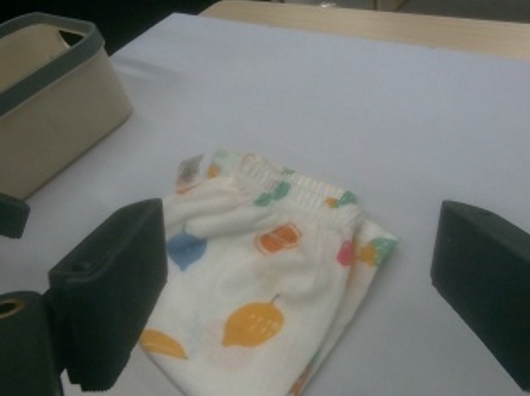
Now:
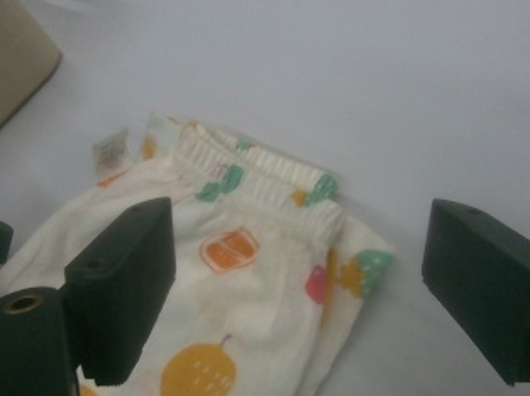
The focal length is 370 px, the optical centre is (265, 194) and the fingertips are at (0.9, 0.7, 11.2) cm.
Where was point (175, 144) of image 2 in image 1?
[237, 168]
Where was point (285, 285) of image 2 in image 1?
[321, 258]
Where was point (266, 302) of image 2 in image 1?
[307, 271]
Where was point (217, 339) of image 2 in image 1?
[269, 298]
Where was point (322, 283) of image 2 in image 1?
[349, 253]
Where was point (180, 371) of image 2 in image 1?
[239, 321]
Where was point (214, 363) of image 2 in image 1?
[266, 314]
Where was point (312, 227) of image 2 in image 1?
[341, 219]
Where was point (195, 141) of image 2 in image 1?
[254, 165]
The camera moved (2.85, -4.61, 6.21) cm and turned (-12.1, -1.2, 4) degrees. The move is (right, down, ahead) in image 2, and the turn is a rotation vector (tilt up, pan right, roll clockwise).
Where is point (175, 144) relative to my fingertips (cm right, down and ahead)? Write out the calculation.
In image 1: (237, 168)
Lens distortion: small
Without the rotation = (237, 168) rotated by (12.1, 1.2, -4) degrees = (239, 89)
Shift in x = 239 - 175 = 64 px
Pixels from centre = 239 - 265 = -26 px
Depth = (focal length × move right - pixels from centre × move ahead) / shift = (370 × 2.85 - (-26) × 6.21) / 64 = (1054.5 - (-161.46)) / 64 = 1215.96 / 64 = 19.0 cm
Right of the camera = (x - centre x) × depth / focal length = (175 - 265) × 19.0 / 370 = -4.6 cm
Down from the camera = (y - centre y) × depth / focal length = (144 - 194) × 19.0 / 370 = -2.6 cm
From the fingertips = (right, down, depth) - fingertips = (-4.6, -2.6, 19.0) - (0.9, 0.7, 11.2) = (-5.5, -3.3, 7.8) cm
Between the fingers? no
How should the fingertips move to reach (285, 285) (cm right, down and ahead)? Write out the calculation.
In image 1: (321, 258)
Lens distortion: small
Without the rotation = (321, 258) rotated by (12.1, 1.2, -4) degrees = (330, 175)
Shift in y = 175 - 285 = -110 px
Pixels from centre = 175 - 194 = -19 px
Depth = (focal length × move down - pixels from centre × move ahead) / shift = (370 × (-4.61) - (-19) × 6.21) / (-110) = (-1705.7 - (-117.99)) / (-110) = -1587.71 / (-110) = 14.4 cm
Right of the camera = (x - centre x) × depth / focal length = (285 - 265) × 14.4 / 370 = 0.8 cm
Down from the camera = (y - centre y) × depth / focal length = (285 - 194) × 14.4 / 370 = 3.5 cm
From the fingertips = (right, down, depth) - fingertips = (0.8, 3.5, 14.4) - (0.9, 0.7, 11.2) = (-0.1, 2.8, 3.2) cm
Between the fingers? no
